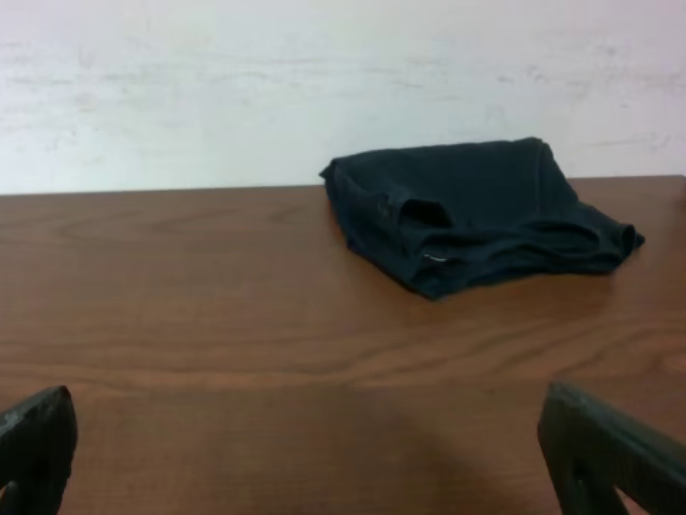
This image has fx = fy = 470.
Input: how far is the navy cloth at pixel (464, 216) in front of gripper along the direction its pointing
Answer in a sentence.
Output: The remaining forward travel before the fingers are even with the navy cloth at pixel (464, 216) is 36.8 cm.
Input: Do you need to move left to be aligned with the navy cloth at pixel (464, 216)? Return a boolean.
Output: False
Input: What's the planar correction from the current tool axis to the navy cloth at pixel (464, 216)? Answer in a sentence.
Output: Move the gripper 15.6 cm to the right and 9.1 cm down.
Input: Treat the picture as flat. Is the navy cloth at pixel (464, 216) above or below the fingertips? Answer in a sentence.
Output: In the picture, the navy cloth at pixel (464, 216) is above the fingertips.
